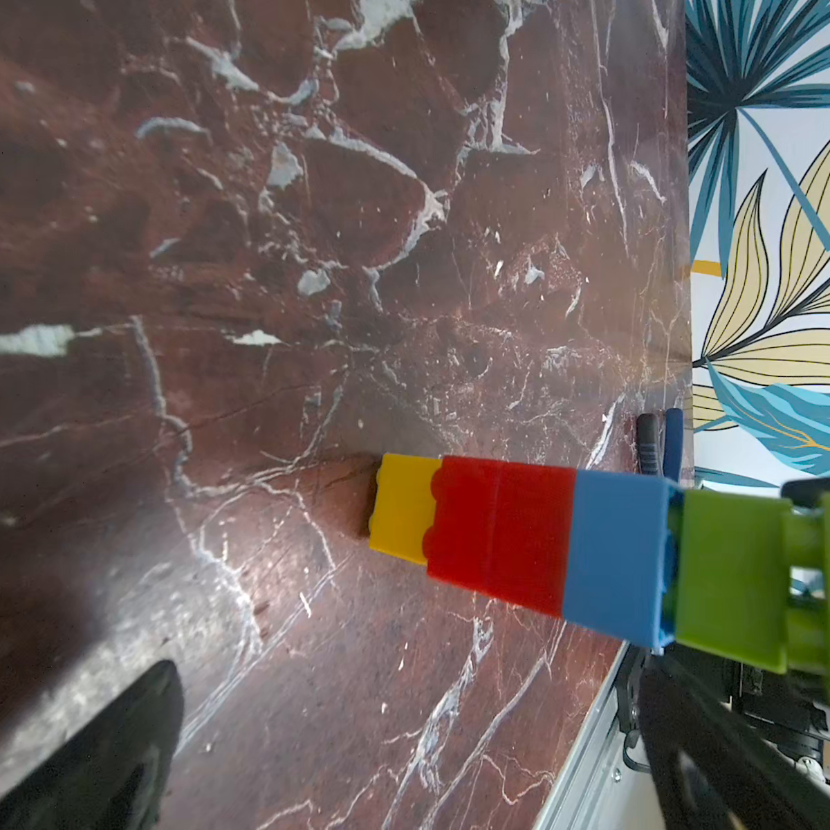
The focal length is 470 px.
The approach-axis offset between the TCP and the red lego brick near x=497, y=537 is 0.03 meters.
